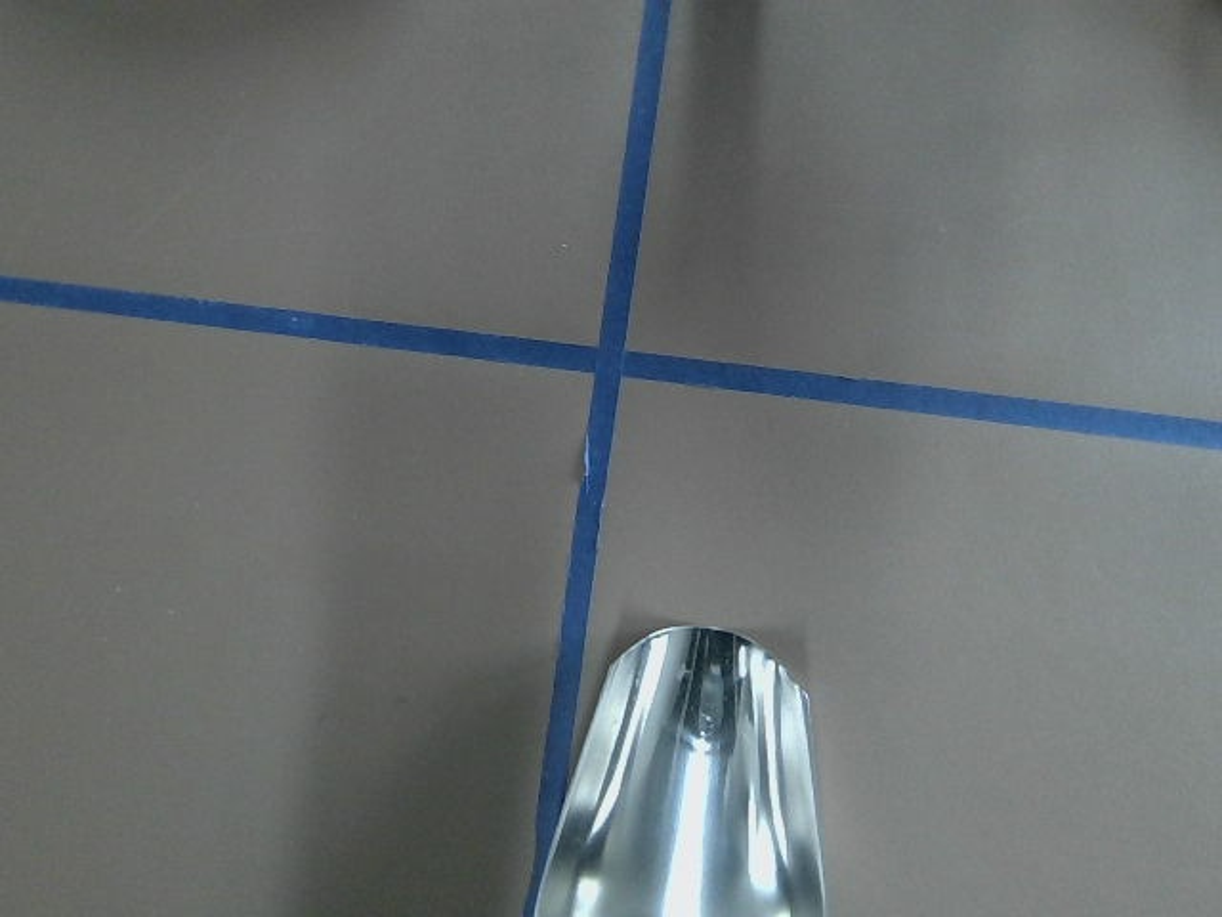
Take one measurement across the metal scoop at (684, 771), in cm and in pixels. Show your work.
Physical size ≈ 8.5 cm
Endpoints: (573, 771), (812, 771)
Size in the image = 812 − 573 = 239 px
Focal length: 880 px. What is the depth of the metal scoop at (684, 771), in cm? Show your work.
Distance from the camera = focal length × physical size ÷ size in the image = 880 × 8.5 ÷ 239 = 31.3 cm
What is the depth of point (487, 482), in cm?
33.6
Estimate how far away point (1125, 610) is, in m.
0.319
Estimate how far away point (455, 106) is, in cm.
33.6
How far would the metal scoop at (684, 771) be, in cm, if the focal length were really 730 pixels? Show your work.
Distance from the camera = focal length × physical size ÷ size in the image = 730 × 8.5 ÷ 239 = 26.0 cm
